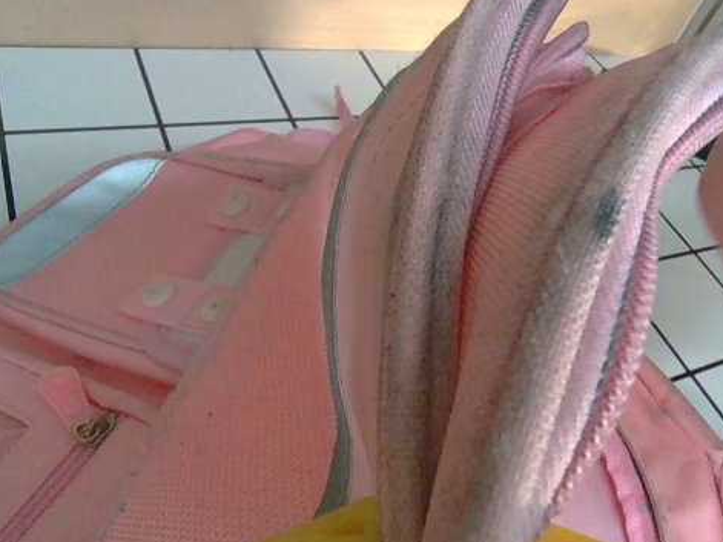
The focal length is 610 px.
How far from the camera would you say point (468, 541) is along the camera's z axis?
2.06 inches

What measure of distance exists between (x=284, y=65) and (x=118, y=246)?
0.942 feet

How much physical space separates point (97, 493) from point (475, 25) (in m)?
0.222

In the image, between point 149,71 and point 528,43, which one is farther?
point 149,71

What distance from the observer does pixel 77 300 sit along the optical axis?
0.289 meters

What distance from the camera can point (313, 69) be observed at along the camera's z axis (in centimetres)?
55.4

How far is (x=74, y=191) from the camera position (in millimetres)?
340

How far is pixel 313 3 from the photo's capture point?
54.1 centimetres

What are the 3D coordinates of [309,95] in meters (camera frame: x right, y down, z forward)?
(-0.043, -0.147, 0.527)

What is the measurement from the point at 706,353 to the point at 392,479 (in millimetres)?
449

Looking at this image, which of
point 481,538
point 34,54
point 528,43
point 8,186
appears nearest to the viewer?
point 481,538

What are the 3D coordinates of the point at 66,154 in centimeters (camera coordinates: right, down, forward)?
(-19.5, -7.7, 42.3)

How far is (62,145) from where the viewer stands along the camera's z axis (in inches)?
16.82

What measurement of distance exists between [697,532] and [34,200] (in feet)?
1.351

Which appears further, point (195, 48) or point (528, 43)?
point (195, 48)

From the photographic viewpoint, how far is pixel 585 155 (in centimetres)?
6.5

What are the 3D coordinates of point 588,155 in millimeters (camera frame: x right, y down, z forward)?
(24, -12, 64)

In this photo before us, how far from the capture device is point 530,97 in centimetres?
8.4

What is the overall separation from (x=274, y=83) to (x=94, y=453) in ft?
1.204

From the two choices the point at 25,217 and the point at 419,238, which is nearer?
the point at 419,238

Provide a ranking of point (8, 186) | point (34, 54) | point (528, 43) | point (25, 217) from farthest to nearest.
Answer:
1. point (34, 54)
2. point (8, 186)
3. point (25, 217)
4. point (528, 43)

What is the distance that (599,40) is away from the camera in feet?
2.292

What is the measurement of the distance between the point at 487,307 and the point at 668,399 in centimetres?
28.3
